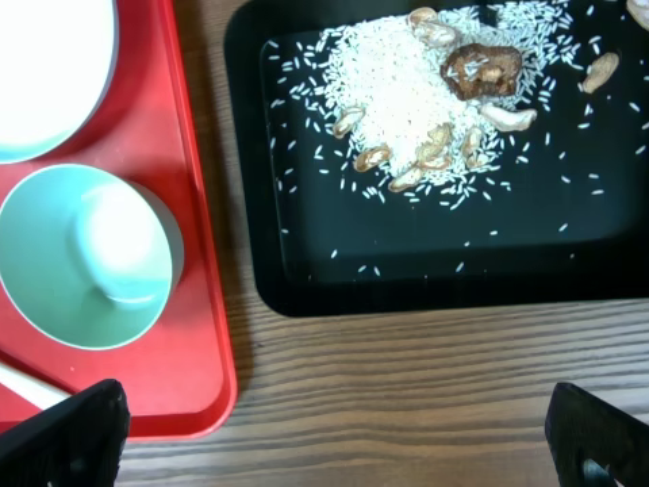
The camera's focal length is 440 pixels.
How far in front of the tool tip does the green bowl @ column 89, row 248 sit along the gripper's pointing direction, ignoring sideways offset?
8 in.
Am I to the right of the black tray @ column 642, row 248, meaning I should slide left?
No.
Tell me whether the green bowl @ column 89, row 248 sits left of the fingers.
Yes.
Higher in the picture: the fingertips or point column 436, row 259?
Point column 436, row 259.
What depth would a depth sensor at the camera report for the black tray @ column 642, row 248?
11 in.
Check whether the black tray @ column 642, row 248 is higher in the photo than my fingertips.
Yes.
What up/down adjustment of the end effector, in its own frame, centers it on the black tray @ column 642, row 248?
Down 2 in.
